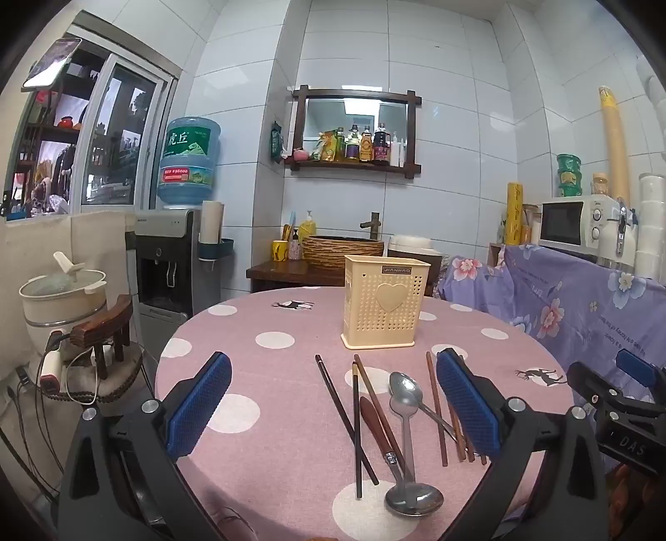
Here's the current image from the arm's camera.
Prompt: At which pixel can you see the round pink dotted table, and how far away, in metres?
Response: (258, 374), 0.328 m

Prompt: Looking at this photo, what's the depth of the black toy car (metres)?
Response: I can't spot any black toy car.

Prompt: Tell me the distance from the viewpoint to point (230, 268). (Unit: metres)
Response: 1.131 m.

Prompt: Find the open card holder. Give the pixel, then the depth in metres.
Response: This photo doesn't show any open card holder.

